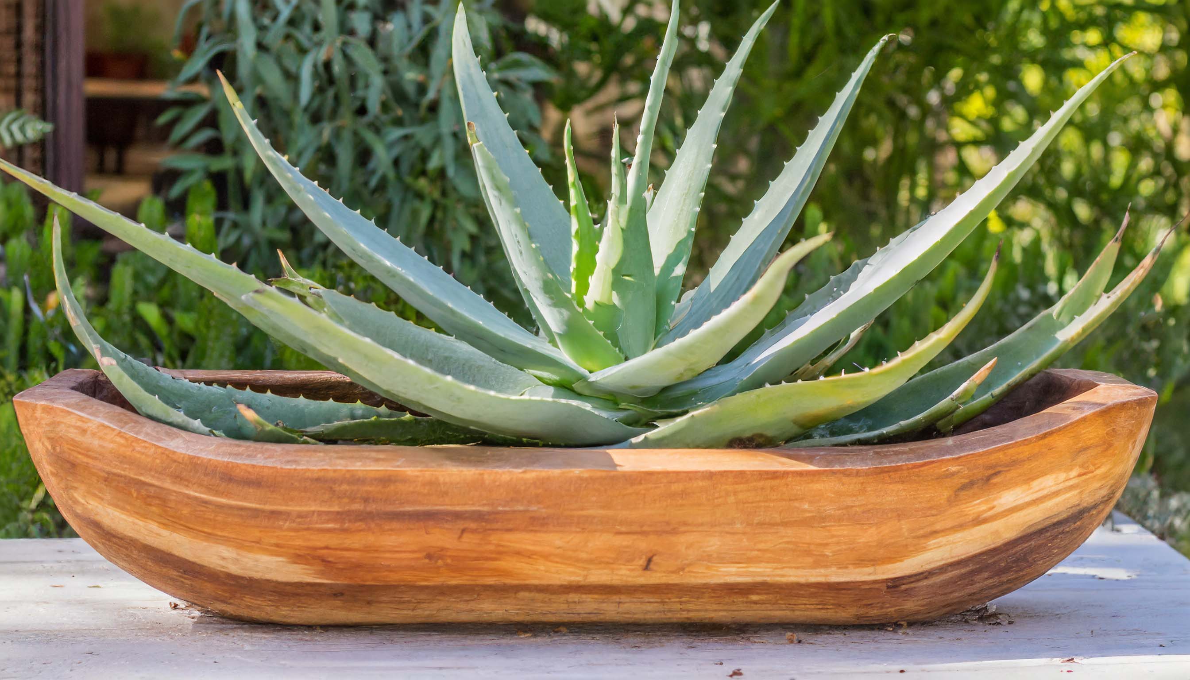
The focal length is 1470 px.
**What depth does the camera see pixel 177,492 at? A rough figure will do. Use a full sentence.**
Measured from the camera, pixel 177,492 is 0.75 m away.

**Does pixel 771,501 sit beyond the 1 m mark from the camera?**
No

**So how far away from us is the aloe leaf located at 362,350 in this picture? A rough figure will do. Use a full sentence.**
The camera sees the aloe leaf located at 362,350 at a depth of 0.73 m.

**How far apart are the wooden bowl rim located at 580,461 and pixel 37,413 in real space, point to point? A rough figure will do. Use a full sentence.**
The distance of the wooden bowl rim located at 580,461 from pixel 37,413 is about 0.29 m.

